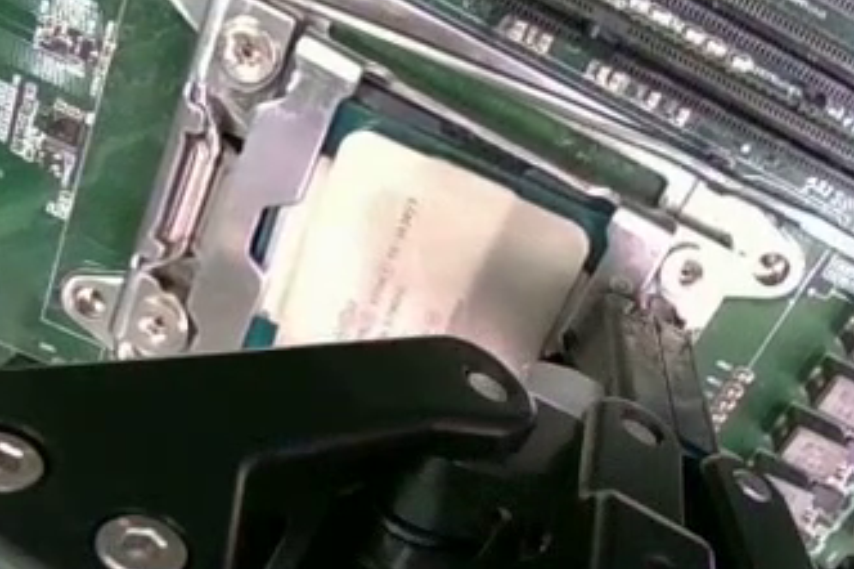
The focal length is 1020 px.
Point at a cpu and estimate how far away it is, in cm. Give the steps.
Position in the image: (417, 266)
Opposite edges: (283, 220), (551, 328)
Apparent size = √((551 − 283)² + (328 − 220)²) = 289 px
Actual size ≈ 4.3 cm
Depth = focal length × actual size / apparent size = 1020 × 4.3 / 289 = 15.2 cm
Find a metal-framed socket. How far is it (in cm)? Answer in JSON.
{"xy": [227, 153], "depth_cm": 14.7}
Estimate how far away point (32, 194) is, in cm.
15.8
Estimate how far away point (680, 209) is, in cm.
15.3
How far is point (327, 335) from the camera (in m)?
0.158
